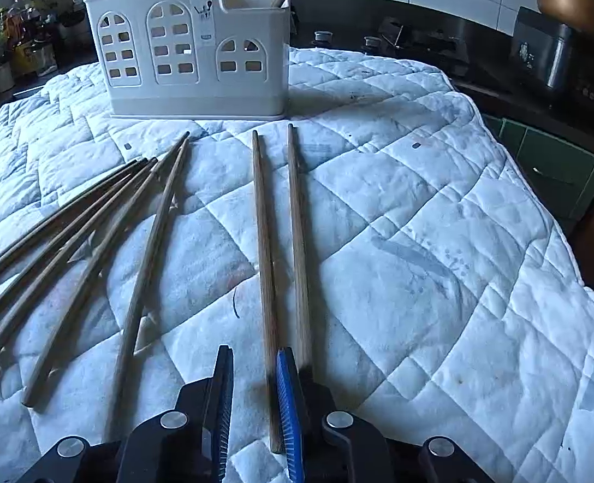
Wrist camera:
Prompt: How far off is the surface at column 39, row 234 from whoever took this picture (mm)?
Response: 175 millimetres

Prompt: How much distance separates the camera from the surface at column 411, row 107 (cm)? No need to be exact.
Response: 35 centimetres

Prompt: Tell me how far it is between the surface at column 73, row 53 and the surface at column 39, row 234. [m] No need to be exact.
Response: 0.98 metres

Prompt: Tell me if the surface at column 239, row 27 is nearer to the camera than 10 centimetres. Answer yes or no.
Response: no

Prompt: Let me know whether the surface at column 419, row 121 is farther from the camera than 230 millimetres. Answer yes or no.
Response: yes

